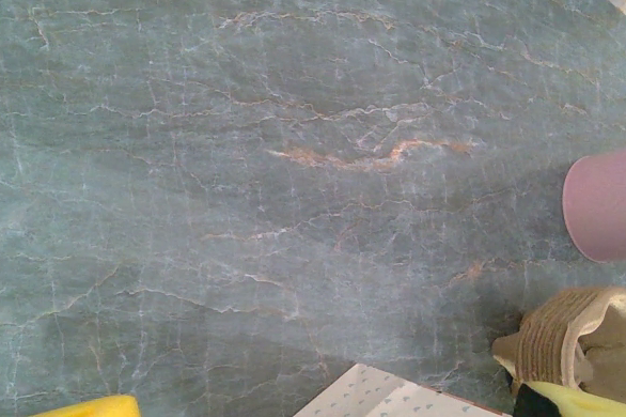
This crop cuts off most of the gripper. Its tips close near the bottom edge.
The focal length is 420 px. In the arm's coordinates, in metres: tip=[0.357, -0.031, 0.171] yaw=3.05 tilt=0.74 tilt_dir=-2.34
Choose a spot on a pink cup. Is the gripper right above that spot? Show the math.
Pink cup: at (614, 191)
Spot straight below the gripper: (187, 340)
Offset right in the image ~ 0.335 m
Offset up in the image ~ 0.106 m
Image right, in the arm's axes = (cos(yaw), sin(yaw)) = (cos(3.05), sin(3.05)) = (-0.996, 0.091)
Image up, in the arm's axes = (-sin(yaw), cos(yaw)) = (-0.091, -0.996)
Move = offset right * image right + offset up * image up = 0.335 * (-0.996, 0.091) + 0.106 * (-0.091, -0.996) = (-0.343, -0.075) m
Target = tip + move = (0.357, -0.031) + (-0.343, -0.075) = (0.014, -0.106) m
Length of the move = sqrt((-0.343)**2 + (-0.075)**2) = 0.351 m
Lined up (within 0.02 m)? 0.351 >= 0.02, so no
